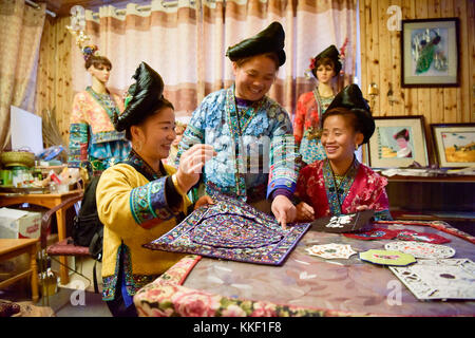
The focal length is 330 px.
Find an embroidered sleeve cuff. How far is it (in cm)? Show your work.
Position in the image: (152, 203)
Edges: (138, 224), (167, 176)
Apparent size = √((167 − 138)² + (224 − 176)²) = 56 px
Physical size ≈ 19.3 cm
Distance from the camera = focal length × physical size / apparent size = 330 × 19.3 / 56 = 113.7 cm
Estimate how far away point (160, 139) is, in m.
1.49
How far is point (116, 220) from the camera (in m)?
1.19
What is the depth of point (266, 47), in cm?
165.8
